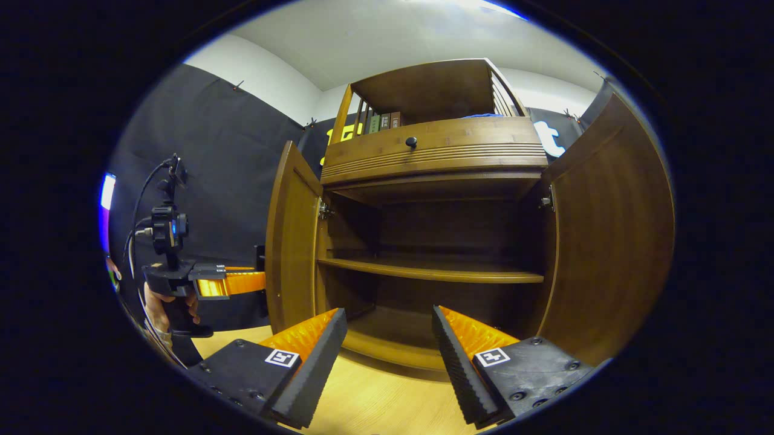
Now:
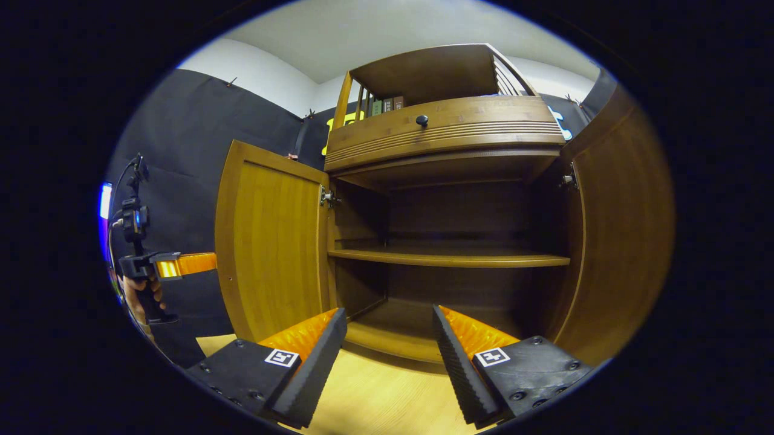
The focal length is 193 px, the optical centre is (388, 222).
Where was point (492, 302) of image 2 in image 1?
[475, 314]
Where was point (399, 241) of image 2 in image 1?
[388, 252]
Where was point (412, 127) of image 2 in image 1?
[402, 147]
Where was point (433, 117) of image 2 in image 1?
[423, 138]
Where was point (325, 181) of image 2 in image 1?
[321, 194]
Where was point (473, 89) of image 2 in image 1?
[469, 106]
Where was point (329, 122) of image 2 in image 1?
[329, 132]
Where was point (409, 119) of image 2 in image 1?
[399, 140]
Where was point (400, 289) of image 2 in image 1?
[387, 298]
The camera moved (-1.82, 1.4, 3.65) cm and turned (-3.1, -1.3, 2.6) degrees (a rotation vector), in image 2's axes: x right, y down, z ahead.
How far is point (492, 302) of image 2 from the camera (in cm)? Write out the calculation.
Same point in image 1: (475, 314)
Lens distortion: too large to triangulate
Estimated depth ≈ 56.1 cm
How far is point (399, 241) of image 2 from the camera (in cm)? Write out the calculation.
Same point in image 1: (388, 252)
Lens distortion: small
With the camera's turn undone = (388, 252) rotated by (3.1, 1.3, -2.6) degrees = (393, 241)
Shift in x = 393 - 399 = -6 px, too small to triangulate
Estimated depth ≈ 72.7 cm
